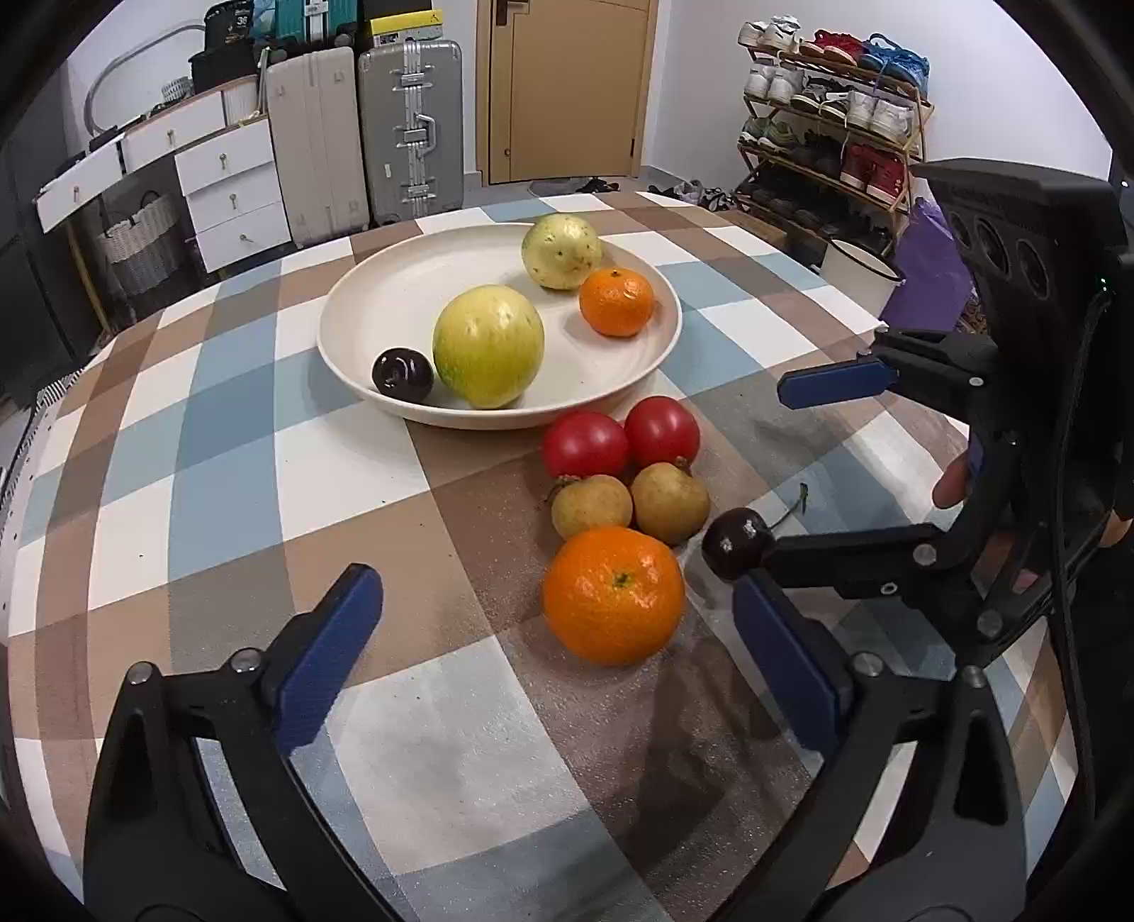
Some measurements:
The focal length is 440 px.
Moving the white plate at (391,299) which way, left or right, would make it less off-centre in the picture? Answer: right
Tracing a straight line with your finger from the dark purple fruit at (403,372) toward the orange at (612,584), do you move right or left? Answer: right
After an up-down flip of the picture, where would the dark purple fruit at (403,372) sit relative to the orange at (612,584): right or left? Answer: left
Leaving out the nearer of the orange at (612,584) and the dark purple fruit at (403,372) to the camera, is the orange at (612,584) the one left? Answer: no
